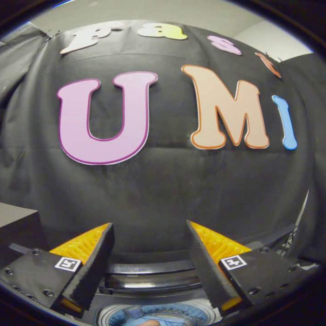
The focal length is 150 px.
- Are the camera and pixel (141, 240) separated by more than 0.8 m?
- No
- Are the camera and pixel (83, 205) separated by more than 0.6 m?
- No
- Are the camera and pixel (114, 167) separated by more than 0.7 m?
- No
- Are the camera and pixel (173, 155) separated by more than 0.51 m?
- No
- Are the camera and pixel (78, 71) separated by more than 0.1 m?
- Yes
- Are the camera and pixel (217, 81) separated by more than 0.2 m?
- Yes
